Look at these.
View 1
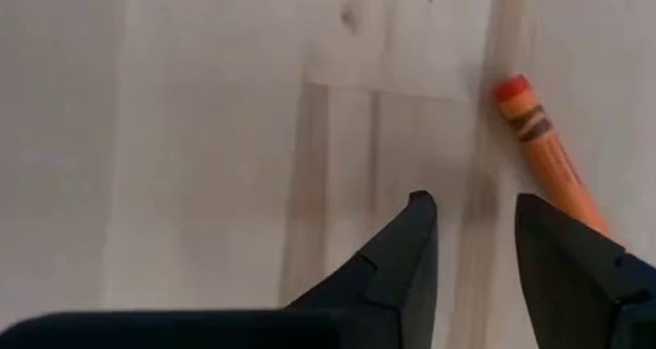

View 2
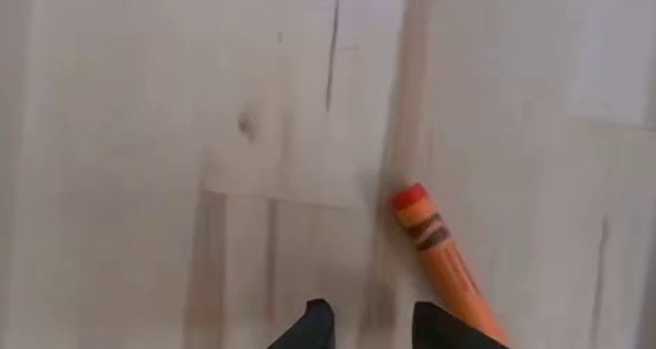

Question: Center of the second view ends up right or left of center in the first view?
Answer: Right

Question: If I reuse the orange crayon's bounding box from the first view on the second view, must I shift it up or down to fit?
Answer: Down

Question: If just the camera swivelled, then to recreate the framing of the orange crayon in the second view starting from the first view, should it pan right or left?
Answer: Right

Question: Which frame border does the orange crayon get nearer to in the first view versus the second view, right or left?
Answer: Right

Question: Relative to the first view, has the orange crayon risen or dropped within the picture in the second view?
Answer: Dropped

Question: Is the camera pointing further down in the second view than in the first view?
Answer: No

